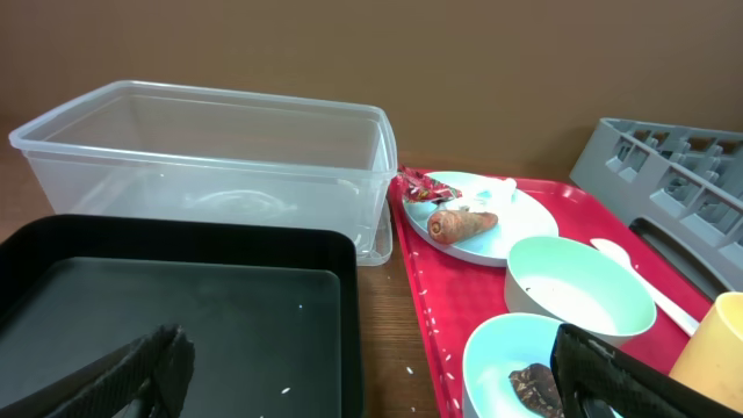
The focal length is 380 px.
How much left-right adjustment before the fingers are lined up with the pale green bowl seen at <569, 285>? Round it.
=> 19 cm to the right.
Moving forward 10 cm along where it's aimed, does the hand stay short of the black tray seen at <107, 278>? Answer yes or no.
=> Yes.
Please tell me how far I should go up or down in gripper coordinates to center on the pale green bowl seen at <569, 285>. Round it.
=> 15 cm down.
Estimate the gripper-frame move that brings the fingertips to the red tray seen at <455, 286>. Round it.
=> 8 cm to the right, then 15 cm down, then 22 cm forward.
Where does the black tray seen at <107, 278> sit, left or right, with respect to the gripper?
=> Left.
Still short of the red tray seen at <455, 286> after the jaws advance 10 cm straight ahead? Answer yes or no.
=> Yes.
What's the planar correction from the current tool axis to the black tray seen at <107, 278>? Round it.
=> 22 cm to the left, then 12 cm down.
